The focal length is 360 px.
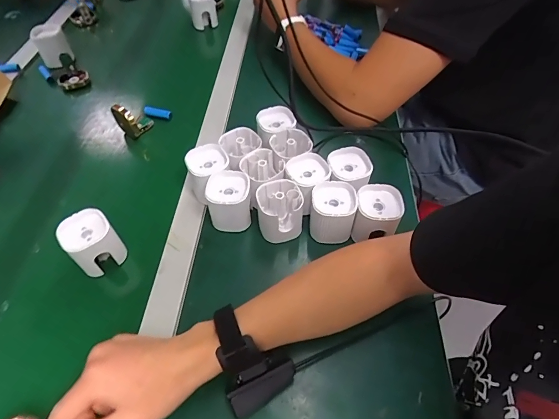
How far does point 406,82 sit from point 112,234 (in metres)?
0.493

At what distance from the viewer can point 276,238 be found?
1.582ft

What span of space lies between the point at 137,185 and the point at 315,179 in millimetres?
332

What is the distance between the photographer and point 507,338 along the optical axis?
0.901 feet

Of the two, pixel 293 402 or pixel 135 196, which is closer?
pixel 293 402

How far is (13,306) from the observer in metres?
0.434

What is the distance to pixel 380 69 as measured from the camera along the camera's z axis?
22.18 inches

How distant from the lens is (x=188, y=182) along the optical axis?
53.5 cm

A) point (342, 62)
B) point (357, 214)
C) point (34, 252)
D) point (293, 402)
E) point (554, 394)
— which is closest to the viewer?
point (554, 394)

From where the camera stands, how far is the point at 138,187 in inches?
24.74

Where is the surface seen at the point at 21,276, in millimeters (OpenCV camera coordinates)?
(-330, 86, 460)

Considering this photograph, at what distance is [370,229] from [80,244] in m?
0.345

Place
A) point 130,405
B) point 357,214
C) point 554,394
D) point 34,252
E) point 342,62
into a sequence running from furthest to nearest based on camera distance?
point 342,62, point 34,252, point 357,214, point 130,405, point 554,394

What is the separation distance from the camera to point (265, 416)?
14.02 inches

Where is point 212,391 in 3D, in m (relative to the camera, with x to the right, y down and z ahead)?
(-0.067, 0.182, 0.360)

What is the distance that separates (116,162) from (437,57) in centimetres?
54.4

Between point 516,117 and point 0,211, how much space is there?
0.907 metres

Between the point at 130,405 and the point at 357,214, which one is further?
the point at 357,214

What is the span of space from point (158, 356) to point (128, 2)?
104.5cm

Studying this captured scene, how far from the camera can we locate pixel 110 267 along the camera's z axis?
0.466 metres

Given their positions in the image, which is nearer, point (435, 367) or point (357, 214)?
point (435, 367)

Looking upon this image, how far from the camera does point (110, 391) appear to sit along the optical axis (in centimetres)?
28.3

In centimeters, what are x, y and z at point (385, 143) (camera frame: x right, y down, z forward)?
(17.1, -10.6, 57.9)
